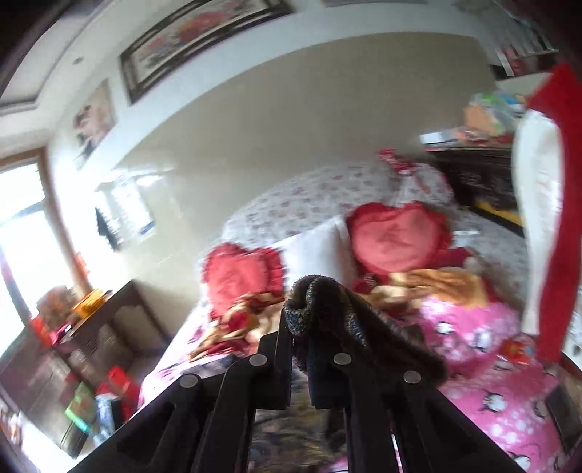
Does the camera see the surface at <252, 234> from a shorter distance than the surface at <111, 312>? Yes or no? yes
What's the camera depth reading for the surface at <212, 157>? 46.5 inches
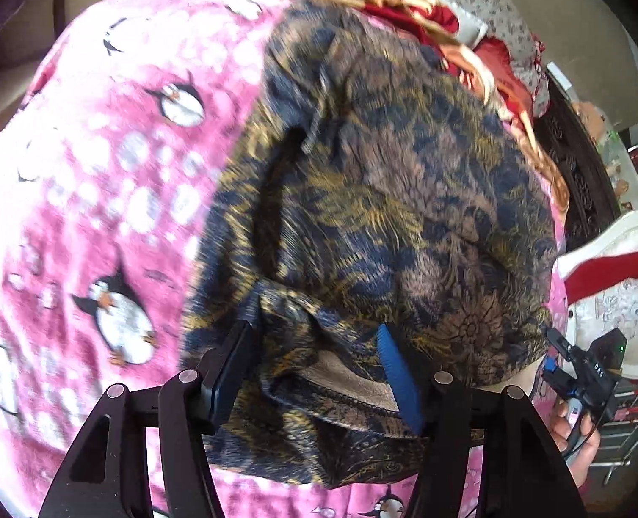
Does the camera see the surface at <466, 89> from a shorter distance than the surface at <268, 100>? Yes or no? no
What's the camera depth reading for the surface at <144, 74>? 4.8 inches
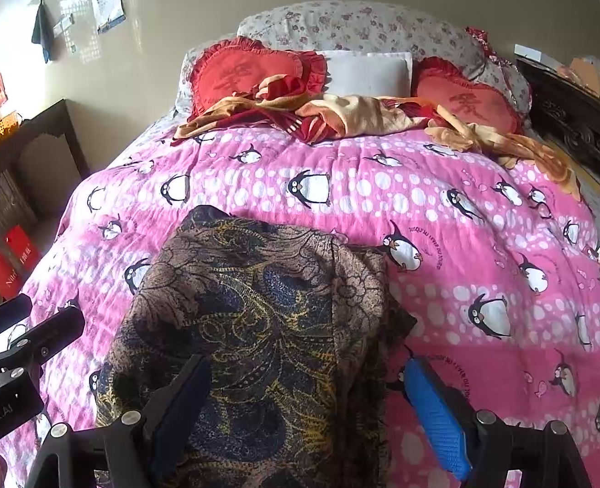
Does the camera see the surface at <324, 376> from a shorter distance than the surface at <381, 270>? Yes or no? yes
What's the camera depth reading for the surface at <434, 151>? 14.4 inches
